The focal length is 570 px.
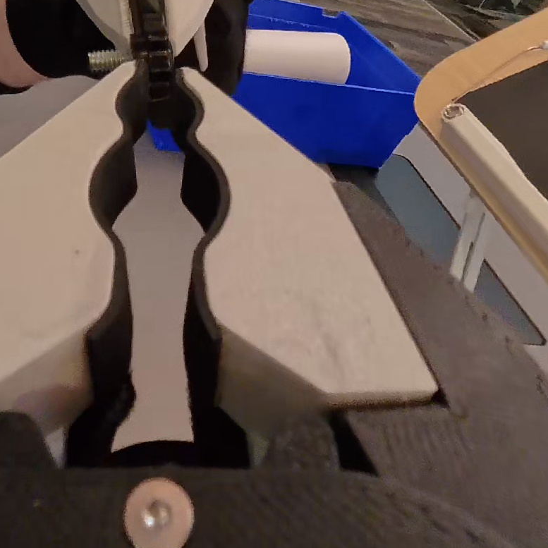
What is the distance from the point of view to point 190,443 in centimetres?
34.8

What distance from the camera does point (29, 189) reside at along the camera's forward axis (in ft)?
0.281

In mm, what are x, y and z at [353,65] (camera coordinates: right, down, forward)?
(95, -255, 686)

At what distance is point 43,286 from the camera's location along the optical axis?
74 mm

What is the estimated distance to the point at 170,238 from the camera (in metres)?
0.451

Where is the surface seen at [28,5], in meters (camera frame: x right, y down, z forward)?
(-0.143, -0.155, 0.288)

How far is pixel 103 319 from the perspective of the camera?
0.072 meters

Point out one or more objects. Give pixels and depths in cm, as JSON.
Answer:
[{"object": "blue bin", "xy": [329, 116], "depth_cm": 55.4}]

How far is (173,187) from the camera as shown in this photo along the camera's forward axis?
1.630 feet

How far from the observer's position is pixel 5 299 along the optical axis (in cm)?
7.2

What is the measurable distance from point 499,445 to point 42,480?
4.7cm

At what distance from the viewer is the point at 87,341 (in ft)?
0.231
